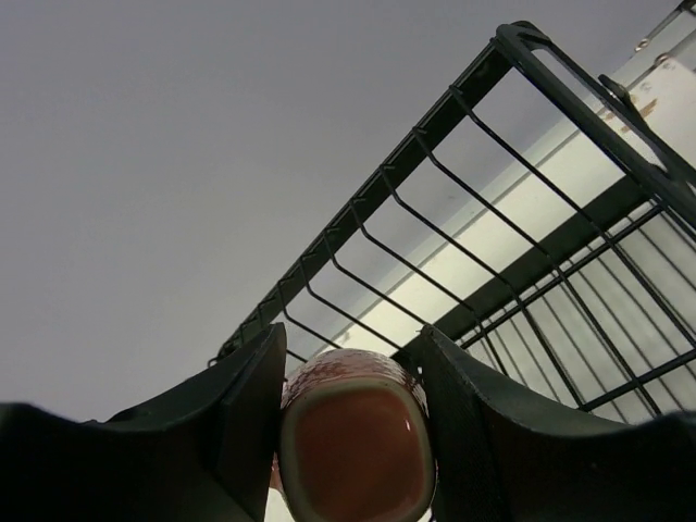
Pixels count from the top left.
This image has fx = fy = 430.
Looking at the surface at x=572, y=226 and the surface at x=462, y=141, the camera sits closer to the surface at x=572, y=226.
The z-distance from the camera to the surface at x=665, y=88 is 0.34 m.
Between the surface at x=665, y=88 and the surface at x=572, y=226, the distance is 0.14 m.
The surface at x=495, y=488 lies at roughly 0.07 m from the camera.
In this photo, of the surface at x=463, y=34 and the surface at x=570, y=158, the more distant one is the surface at x=570, y=158.
